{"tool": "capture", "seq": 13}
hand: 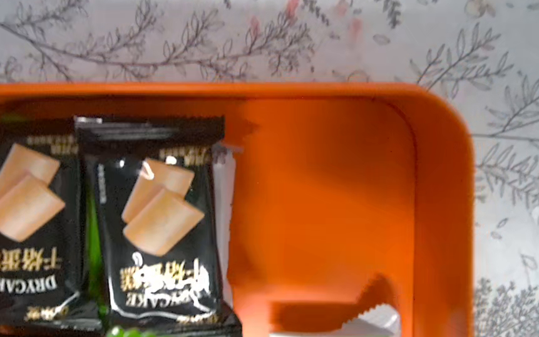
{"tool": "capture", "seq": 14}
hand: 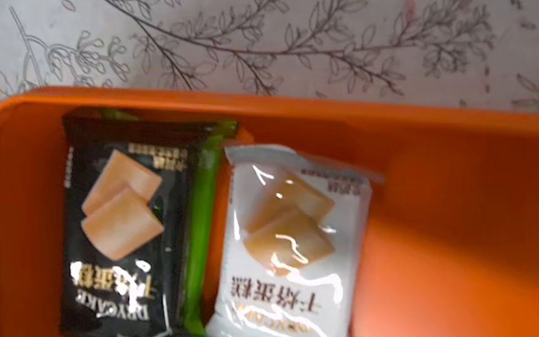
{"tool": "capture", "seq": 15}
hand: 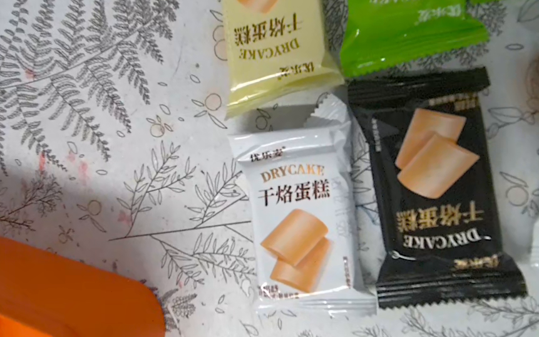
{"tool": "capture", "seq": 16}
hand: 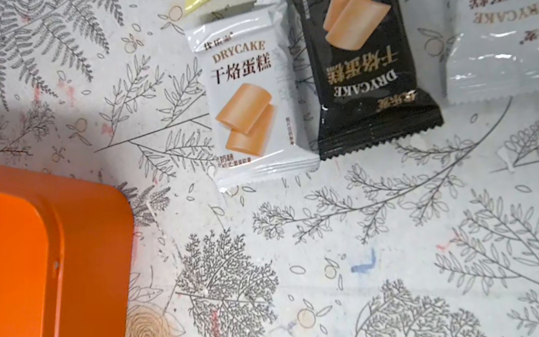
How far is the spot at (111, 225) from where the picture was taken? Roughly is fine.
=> 22 cm.
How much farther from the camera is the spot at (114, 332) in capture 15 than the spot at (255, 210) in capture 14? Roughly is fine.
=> 5 cm.
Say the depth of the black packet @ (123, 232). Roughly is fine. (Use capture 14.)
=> 13 cm.
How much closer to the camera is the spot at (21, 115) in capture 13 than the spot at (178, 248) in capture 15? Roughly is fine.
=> 6 cm.
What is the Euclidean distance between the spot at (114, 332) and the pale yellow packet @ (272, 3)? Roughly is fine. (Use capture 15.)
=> 15 cm.
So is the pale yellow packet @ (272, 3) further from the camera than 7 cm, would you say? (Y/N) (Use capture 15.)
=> Y.
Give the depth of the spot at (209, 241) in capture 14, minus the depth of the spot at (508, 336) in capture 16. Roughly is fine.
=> -3 cm.
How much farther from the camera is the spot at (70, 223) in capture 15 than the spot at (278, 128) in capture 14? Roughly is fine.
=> 9 cm.
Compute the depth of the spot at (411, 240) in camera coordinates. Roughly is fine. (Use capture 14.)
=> 14 cm.
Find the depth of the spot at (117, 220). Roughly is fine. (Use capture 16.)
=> 23 cm.
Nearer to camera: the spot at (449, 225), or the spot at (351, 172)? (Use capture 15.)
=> The spot at (449, 225).
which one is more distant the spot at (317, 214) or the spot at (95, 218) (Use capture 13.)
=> The spot at (317, 214).
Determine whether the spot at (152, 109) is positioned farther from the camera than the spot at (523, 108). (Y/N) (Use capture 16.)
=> Y.
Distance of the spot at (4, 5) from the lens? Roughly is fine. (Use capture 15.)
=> 24 cm.
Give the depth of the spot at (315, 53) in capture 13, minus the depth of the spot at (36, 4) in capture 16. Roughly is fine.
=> -9 cm.
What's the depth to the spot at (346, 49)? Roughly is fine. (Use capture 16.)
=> 19 cm.
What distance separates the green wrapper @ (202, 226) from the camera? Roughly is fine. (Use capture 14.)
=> 14 cm.
